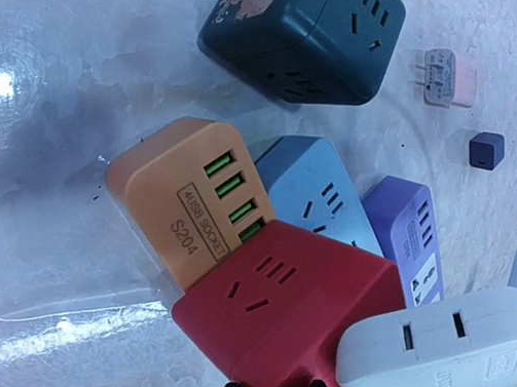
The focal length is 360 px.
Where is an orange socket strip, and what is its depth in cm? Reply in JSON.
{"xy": [188, 184], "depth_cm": 11.9}
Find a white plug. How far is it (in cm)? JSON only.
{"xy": [474, 344], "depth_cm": 7.4}
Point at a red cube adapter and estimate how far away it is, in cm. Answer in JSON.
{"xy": [268, 315], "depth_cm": 10.7}
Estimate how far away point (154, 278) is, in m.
0.16
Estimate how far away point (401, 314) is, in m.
0.09
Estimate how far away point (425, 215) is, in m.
0.23
